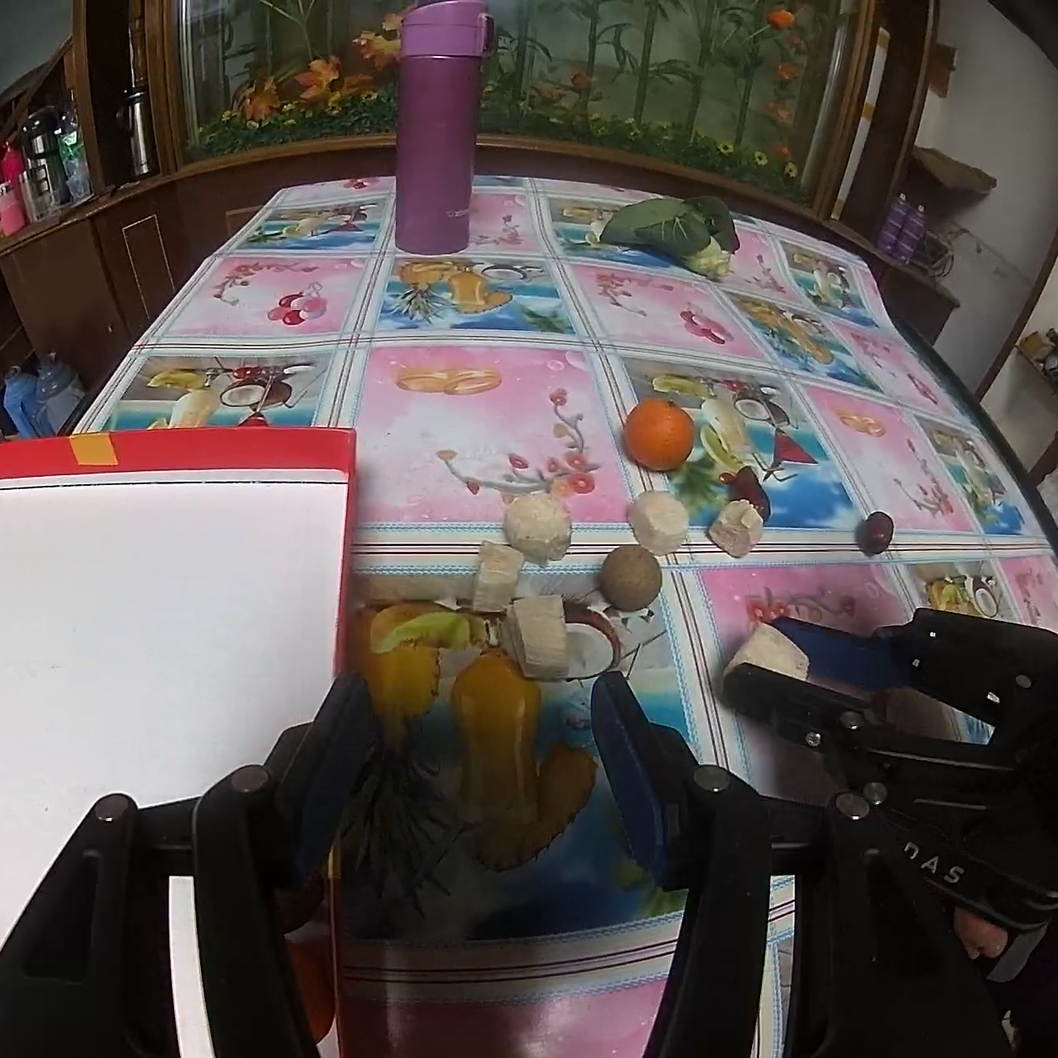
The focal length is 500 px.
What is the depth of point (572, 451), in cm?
22.8
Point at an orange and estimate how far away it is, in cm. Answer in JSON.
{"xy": [656, 431], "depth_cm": 20.7}
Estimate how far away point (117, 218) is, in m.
0.81
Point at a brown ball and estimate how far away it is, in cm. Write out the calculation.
Pixel: (629, 574)
Endpoints: (607, 601), (653, 555)
Apparent size = sqrt((653 - 607)^2 + (601 - 555)^2) = 65 px
True size ≈ 2.3 cm
Distance from the camera = focal length * true size / apparent size = 500 * 2.3 / 65 = 17.7 cm
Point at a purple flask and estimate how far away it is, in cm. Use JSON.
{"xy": [439, 133], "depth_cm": 27.5}
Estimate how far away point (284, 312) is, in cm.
29.1
